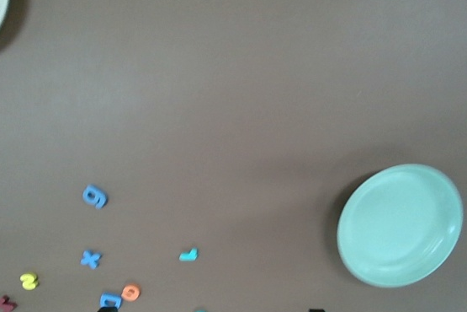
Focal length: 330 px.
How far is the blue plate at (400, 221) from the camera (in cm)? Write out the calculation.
Real span ≈ 20.2 cm
Opposite edges: (352, 273), (447, 178)
Span in the image = √((447 − 352)² + (273 − 178)²) = 134 px
Depth = focal length × real span / span in the image = 330 × 20.2 / 134 = 49.7 cm
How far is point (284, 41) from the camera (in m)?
0.442
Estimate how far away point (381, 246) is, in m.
0.525
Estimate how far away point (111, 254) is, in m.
0.505
